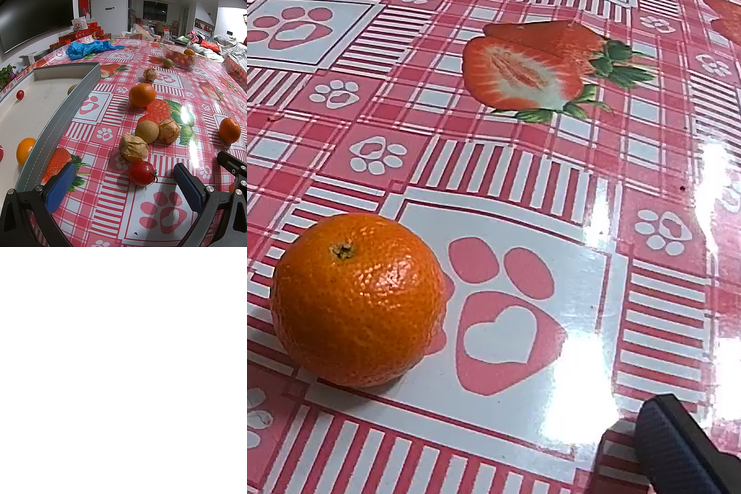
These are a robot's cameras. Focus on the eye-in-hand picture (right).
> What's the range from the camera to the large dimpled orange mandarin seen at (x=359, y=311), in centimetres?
9.7 cm.
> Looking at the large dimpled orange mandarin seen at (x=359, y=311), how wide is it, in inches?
1.5 in.
